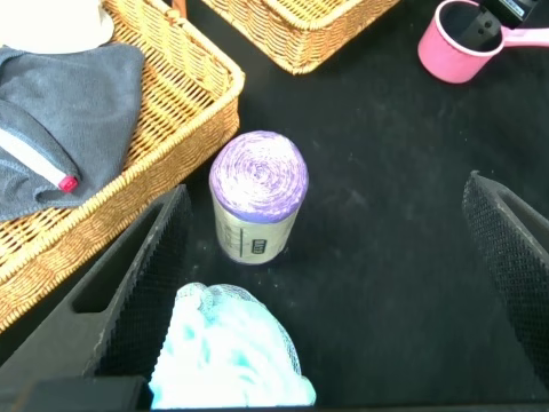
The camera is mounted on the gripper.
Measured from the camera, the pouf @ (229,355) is 21 cm away.
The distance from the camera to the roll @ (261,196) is 23 cm.
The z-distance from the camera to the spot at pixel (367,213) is 36 cm.
